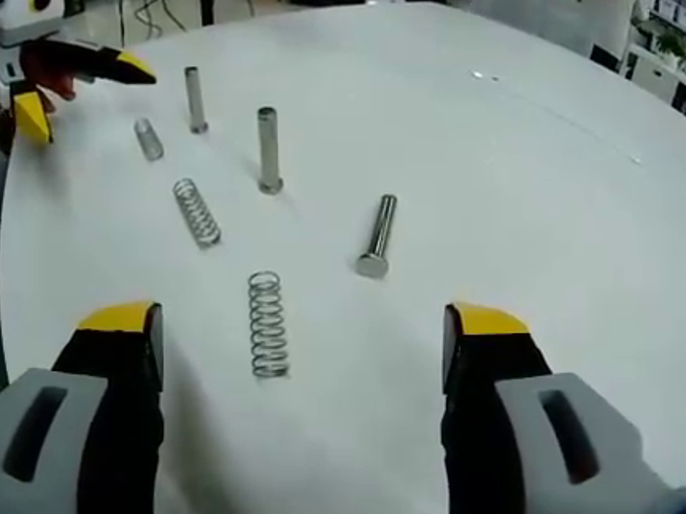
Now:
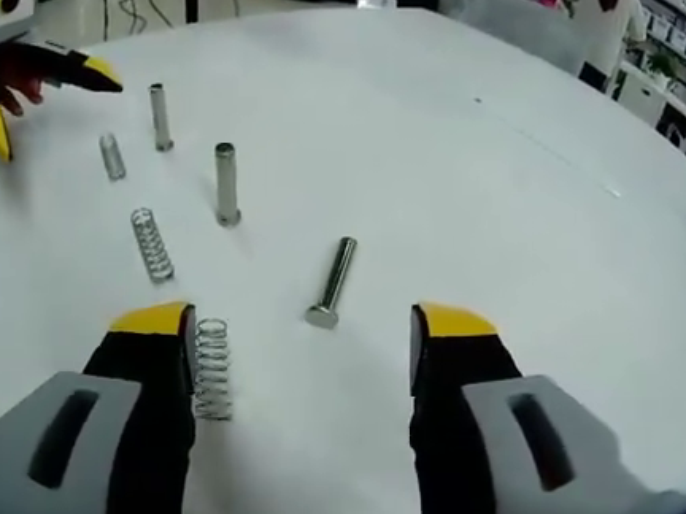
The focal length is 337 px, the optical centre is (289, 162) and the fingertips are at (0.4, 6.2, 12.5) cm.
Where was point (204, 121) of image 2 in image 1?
[233, 109]
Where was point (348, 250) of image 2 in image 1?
[389, 206]
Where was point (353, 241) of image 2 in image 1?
[393, 198]
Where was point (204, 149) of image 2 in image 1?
[238, 130]
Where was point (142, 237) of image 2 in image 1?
[185, 206]
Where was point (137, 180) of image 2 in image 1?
[175, 159]
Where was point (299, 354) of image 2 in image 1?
[352, 303]
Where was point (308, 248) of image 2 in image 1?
[351, 207]
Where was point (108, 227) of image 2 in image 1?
[148, 205]
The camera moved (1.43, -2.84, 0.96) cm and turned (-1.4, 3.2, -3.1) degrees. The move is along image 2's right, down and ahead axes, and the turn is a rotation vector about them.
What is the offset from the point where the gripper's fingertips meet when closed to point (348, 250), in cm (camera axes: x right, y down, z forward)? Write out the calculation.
Same point in image 1: (389, 206)
Lens distortion: small
With the camera's turn undone = (389, 206) rotated by (1.4, -3.2, 3.1) degrees = (366, 202)
Disparity in y = 202 - 250 = -48 px
Pixels from centre = 202 - 162 = 40 px
Depth = (focal length · move down - pixels from centre · move ahead) / disparity = (337 · (-2.84) - 40 · 0.96) / (-48) = (-957.08 - 38.4) / (-48) = -995.48 / (-48) = 20.7 cm
Right of the camera ≈ 3.7 cm
Down from the camera ≈ 5.6 cm
Offset = (right, down, depth) - fingertips = (3.7, 5.6, 20.7) - (0.4, 6.2, 12.5) = (3.3, -0.6, 8.2) cm
Between the fingers? no
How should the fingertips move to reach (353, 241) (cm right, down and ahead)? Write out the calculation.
Same point in image 1: (393, 198)
Lens distortion: small
With the camera's turn undone = (393, 198) rotated by (1.4, -3.2, 3.1) degrees = (371, 194)
Disparity in y = 194 - 241 = -47 px
Pixels from centre = 194 - 162 = 32 px
Depth = (focal length · move down - pixels from centre · move ahead) / disparity = (337 · (-2.84) - 32 · 0.96) / (-47) = (-957.08 - 30.72) / (-47) = -987.8 / (-47) = 21.0 cm
Right of the camera ≈ 4.1 cm
Down from the camera ≈ 5.1 cm
Offset = (right, down, depth) - fingertips = (4.1, 5.1, 21.0) - (0.4, 6.2, 12.5) = (3.7, -1.1, 8.5) cm
Between the fingers? no
